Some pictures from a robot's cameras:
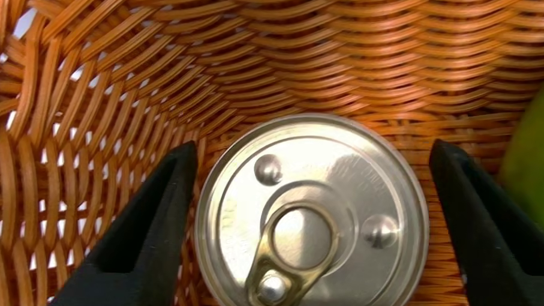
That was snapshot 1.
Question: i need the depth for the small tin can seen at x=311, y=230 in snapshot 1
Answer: 11.2 cm.

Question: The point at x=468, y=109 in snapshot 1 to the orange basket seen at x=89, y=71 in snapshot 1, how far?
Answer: 12.7 cm.

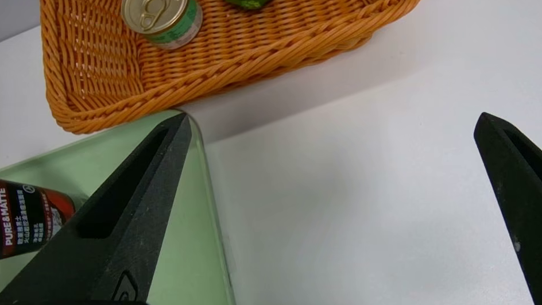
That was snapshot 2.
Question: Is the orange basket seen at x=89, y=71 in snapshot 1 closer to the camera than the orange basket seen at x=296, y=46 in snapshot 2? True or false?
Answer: True.

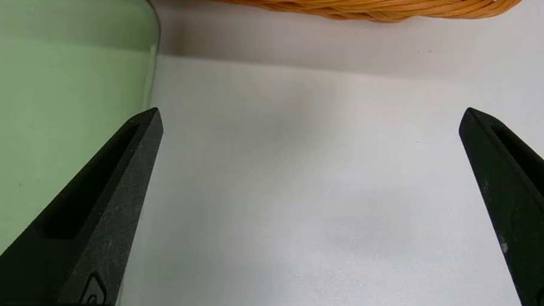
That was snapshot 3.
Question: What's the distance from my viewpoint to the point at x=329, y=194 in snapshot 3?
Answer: 26.7 cm.

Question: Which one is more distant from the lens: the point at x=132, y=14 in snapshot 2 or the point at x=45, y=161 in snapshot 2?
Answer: The point at x=45, y=161 in snapshot 2.

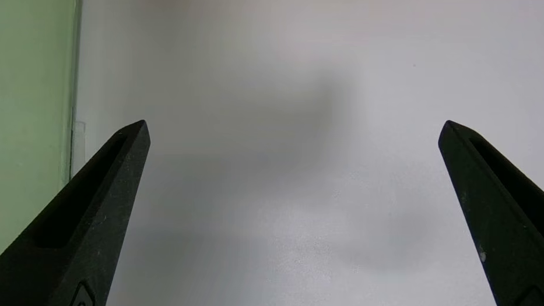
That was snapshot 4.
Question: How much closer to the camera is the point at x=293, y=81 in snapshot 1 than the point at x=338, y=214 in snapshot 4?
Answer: 7.8 cm.

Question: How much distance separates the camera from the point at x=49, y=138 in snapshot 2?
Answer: 41.0 cm.

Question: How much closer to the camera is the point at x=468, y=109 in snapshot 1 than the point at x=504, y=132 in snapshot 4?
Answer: 8.1 cm.

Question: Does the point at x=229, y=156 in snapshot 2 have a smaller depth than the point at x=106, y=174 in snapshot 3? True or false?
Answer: False.

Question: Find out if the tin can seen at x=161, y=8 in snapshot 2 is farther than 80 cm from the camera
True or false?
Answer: False.

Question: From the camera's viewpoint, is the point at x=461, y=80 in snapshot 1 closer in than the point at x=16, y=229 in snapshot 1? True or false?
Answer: False.

